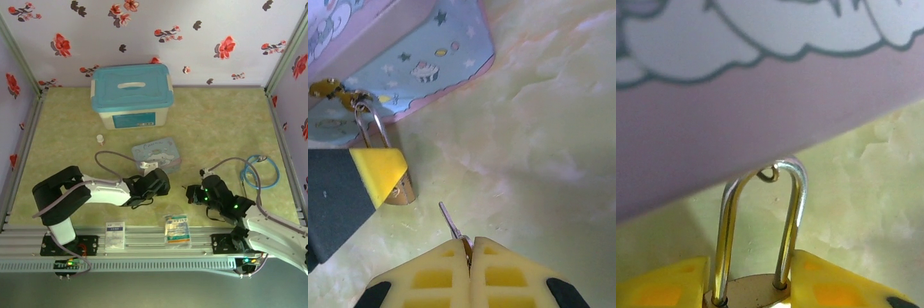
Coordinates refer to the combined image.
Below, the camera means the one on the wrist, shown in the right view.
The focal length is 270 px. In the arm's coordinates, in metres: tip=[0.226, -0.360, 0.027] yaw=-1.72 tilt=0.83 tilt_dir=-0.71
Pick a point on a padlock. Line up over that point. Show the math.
Padlock: at (752, 298)
Going straight down, the gripper lands at: (730, 247)
Error right in the image ≈ -0.004 m
Error up in the image ≈ -0.012 m
Image right, in the arm's axes = (cos(yaw), sin(yaw)) = (cos(-1.72), sin(-1.72)) = (-0.149, -0.989)
Image up, in the arm's axes = (-sin(yaw), cos(yaw)) = (0.989, -0.149)
Move = error right × image right + error up × image up = -0.004 × (-0.149, -0.989) + (-0.012) × (0.989, -0.149) = (-0.011, 0.006) m
New position = tip + move = (0.226, -0.360) + (-0.011, 0.006) = (0.215, -0.354) m
Length of the move = √((-0.011)² + 0.006²) = 0.013 m
Already lined up (within 0.02 m)? 0.013 < 0.02, so yes
